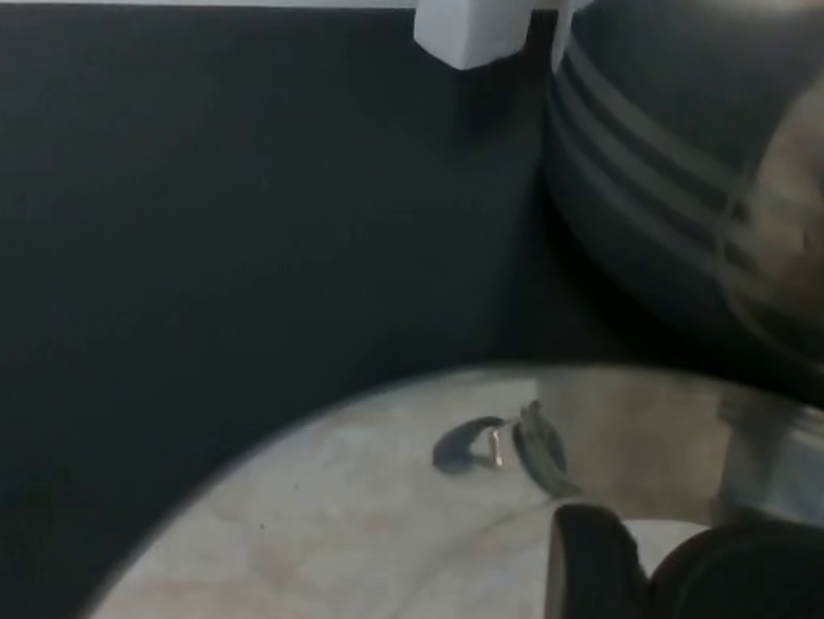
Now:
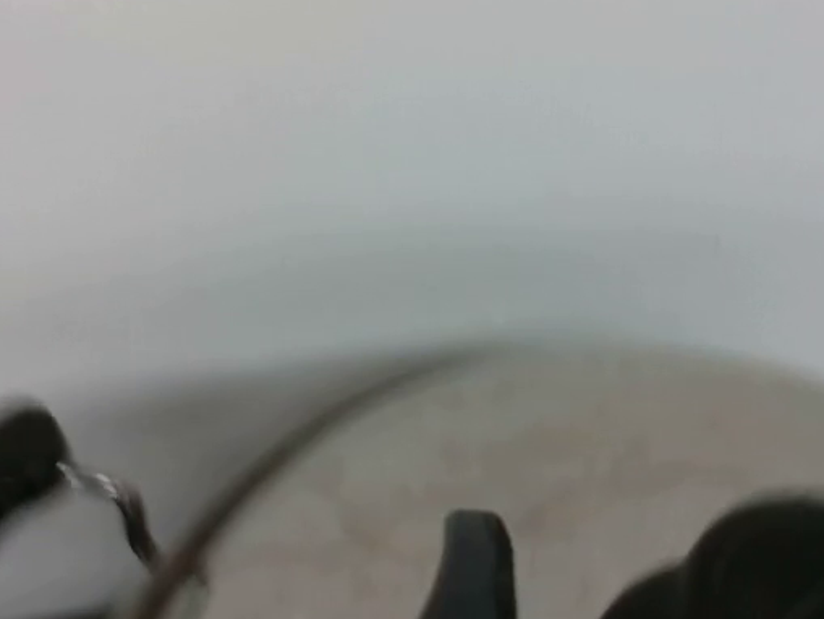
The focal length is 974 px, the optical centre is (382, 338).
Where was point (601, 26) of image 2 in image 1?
out of view
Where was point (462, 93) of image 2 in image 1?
out of view
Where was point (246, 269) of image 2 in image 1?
out of view
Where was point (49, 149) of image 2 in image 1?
out of view
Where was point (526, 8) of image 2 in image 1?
out of view
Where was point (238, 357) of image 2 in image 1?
out of view
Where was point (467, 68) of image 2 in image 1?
out of view
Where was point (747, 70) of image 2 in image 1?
out of view
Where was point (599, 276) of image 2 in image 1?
out of view
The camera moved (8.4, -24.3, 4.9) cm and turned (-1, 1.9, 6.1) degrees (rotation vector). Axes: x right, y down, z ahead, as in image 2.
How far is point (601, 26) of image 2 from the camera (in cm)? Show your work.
Same point in image 1: out of view, so can't triangulate
Depth by eye ≈ 22.6 cm
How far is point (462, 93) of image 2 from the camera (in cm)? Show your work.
Same point in image 1: out of view, so can't triangulate
Depth by eye ≈ 23.1 cm
